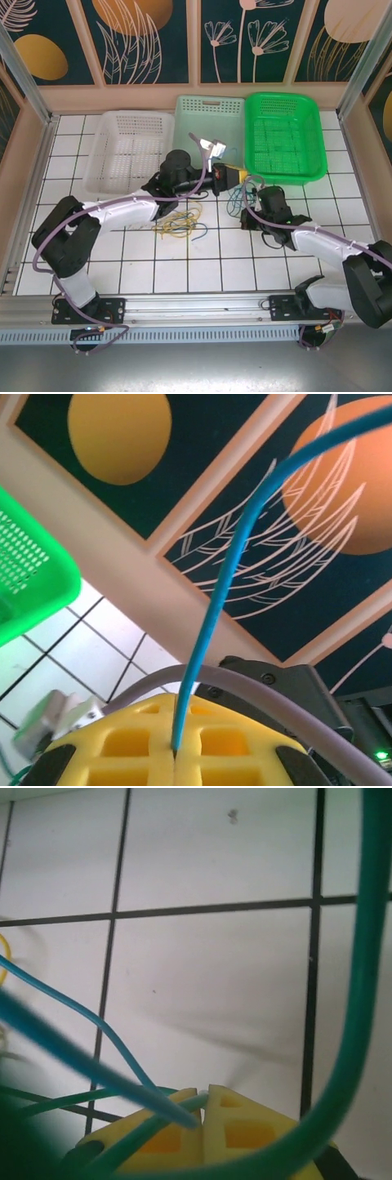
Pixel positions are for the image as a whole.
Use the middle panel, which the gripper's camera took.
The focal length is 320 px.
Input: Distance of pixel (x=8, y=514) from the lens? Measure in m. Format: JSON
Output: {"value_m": 0.381}
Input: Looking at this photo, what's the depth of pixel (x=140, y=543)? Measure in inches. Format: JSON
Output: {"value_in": 23.2}
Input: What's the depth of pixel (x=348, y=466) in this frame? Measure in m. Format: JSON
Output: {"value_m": 0.508}
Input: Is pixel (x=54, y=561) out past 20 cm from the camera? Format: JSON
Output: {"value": true}
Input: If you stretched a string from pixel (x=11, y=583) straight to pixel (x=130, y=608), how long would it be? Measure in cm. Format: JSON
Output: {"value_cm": 26.0}
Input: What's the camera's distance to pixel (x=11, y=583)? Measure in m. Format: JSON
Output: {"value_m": 0.394}
